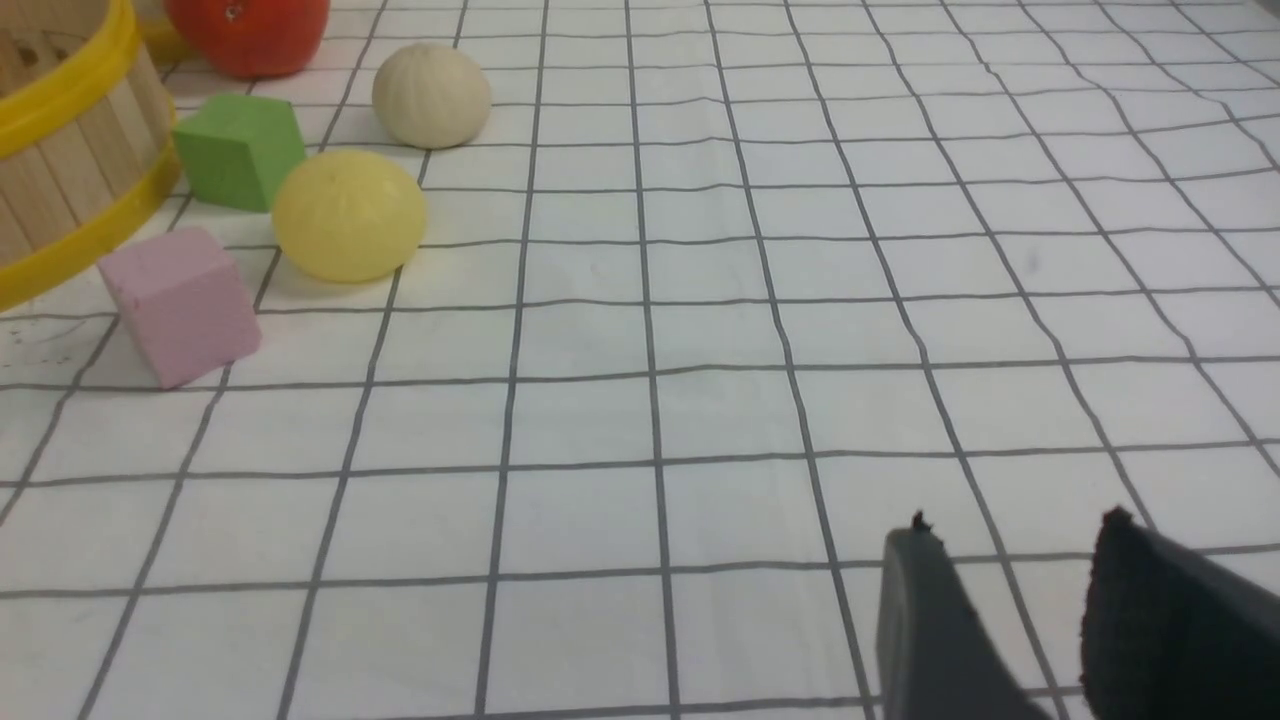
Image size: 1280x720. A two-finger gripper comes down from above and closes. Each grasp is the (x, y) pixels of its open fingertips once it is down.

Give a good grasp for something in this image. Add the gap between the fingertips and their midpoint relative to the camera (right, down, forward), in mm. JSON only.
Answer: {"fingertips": [[263, 260], [447, 222]], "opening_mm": 69, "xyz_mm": [-115, -52, 348]}

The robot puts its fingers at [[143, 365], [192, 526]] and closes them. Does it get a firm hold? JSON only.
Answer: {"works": false, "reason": "finger_hits_object"}

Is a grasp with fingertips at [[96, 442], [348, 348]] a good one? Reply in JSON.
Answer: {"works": false, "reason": "misses"}

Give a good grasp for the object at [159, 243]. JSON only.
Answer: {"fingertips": [[104, 367], [274, 292]]}

